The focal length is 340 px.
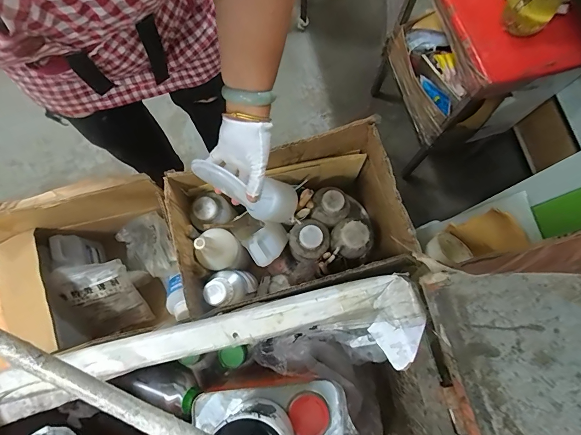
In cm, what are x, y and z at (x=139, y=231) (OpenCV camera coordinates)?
(-42.3, 3.9, 95.4)

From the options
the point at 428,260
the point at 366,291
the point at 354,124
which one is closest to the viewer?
the point at 428,260

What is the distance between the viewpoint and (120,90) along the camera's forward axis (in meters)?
0.60

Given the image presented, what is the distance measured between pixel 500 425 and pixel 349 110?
43.23 inches

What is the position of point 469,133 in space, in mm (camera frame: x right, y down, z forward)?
(432, -203, 835)

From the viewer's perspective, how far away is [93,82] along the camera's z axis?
0.43 metres

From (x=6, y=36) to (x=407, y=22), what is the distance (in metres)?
0.88

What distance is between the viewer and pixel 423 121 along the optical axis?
89.1 cm

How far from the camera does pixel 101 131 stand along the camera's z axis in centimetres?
72.7

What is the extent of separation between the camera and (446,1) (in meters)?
0.68

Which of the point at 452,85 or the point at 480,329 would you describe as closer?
the point at 480,329

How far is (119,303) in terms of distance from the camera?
871 millimetres

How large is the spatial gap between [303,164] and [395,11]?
0.73 meters

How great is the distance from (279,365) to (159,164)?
2.112 ft

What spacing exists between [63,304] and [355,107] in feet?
3.62

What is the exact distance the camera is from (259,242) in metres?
0.75

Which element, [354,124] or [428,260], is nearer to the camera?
[428,260]

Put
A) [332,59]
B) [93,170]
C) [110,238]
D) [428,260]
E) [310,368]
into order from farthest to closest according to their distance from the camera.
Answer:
[332,59]
[93,170]
[110,238]
[310,368]
[428,260]

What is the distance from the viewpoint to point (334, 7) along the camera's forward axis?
1.49 m

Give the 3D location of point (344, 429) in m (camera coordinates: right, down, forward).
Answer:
(0.085, 0.333, 0.540)

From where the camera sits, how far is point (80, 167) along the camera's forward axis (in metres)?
1.15

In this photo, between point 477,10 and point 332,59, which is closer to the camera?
point 477,10

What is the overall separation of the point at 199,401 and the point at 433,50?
896 mm
